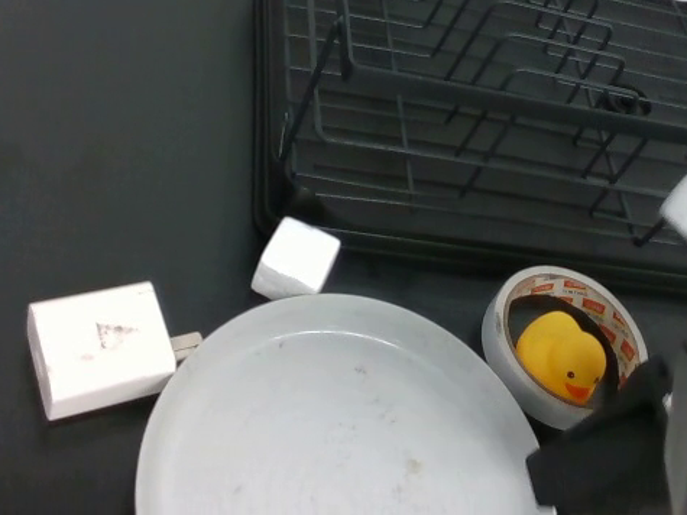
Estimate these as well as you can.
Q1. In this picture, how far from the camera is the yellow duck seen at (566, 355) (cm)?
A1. 47 cm

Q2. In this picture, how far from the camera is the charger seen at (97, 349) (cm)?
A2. 38 cm

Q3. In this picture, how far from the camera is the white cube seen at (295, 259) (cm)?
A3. 44 cm

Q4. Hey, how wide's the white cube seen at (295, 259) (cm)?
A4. 4 cm

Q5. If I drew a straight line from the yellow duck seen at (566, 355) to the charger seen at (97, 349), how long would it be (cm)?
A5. 24 cm

